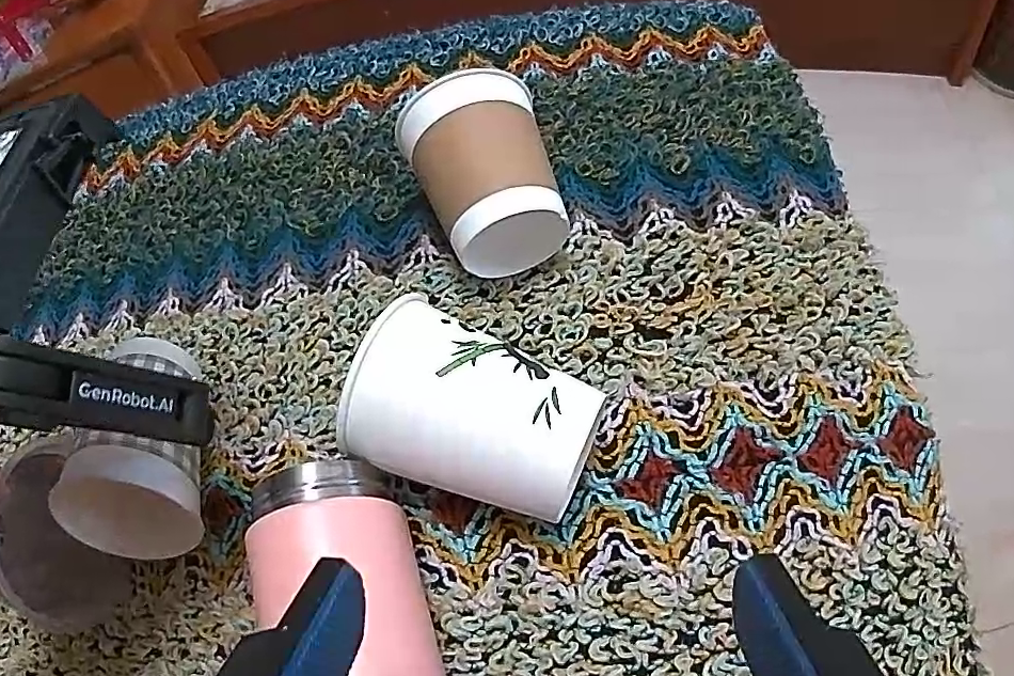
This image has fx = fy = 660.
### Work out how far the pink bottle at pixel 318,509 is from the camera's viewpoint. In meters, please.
0.213

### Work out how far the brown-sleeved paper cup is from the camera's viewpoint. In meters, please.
0.278

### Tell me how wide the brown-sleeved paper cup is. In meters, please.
0.057

